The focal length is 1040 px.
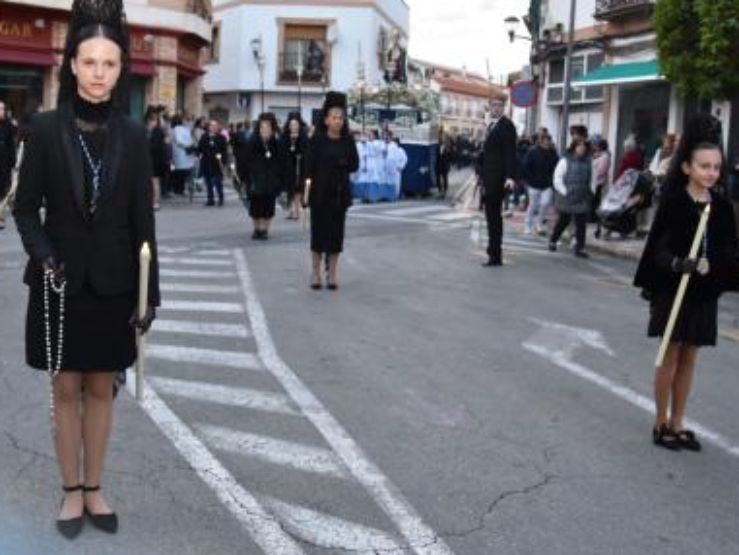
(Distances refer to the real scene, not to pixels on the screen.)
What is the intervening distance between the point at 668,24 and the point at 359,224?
762cm

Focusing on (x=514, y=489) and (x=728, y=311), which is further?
(x=728, y=311)

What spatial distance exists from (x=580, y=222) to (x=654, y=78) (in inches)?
257

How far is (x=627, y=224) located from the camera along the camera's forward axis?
13.3 meters

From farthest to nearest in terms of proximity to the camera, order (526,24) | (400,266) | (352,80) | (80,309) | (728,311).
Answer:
1. (352,80)
2. (526,24)
3. (400,266)
4. (728,311)
5. (80,309)

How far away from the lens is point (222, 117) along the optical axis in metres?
52.8

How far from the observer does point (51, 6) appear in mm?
23710

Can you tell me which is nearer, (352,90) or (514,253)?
(514,253)

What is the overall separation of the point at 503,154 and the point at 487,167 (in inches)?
9.8

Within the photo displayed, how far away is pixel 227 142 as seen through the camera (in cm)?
2404

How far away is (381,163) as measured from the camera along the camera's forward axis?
24.6 metres

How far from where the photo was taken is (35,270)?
394cm

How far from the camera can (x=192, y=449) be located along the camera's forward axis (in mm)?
5189

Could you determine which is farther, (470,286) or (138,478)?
(470,286)

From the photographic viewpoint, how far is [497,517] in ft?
14.8

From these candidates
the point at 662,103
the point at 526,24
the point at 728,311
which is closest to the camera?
the point at 728,311

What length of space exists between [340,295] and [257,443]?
485cm

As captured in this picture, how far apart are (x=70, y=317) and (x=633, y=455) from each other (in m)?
3.07

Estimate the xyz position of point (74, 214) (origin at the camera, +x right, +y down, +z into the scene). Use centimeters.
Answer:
(-114, -24, 394)

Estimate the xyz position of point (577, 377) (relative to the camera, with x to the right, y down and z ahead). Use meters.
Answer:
(1.41, 0.68, 7.20)

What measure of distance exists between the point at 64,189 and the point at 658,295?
330 cm

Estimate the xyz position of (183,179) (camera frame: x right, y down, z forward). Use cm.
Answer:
(-419, -220, 2308)

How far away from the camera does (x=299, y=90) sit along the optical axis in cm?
4993
